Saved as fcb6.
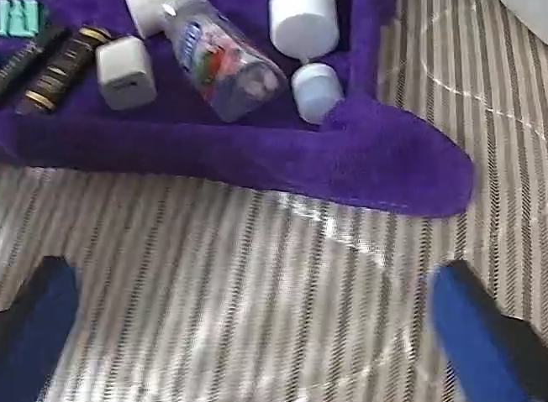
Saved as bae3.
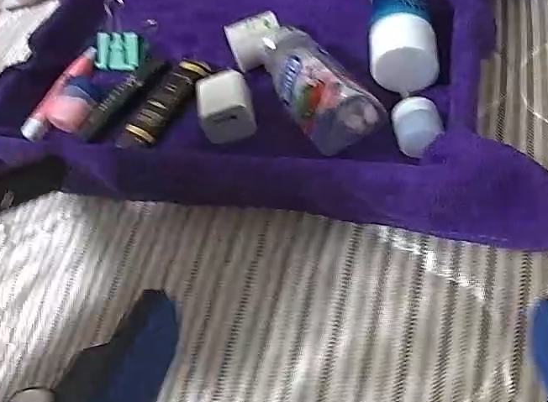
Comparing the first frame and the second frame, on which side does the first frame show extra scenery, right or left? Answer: right
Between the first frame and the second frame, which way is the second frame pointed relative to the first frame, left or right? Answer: left
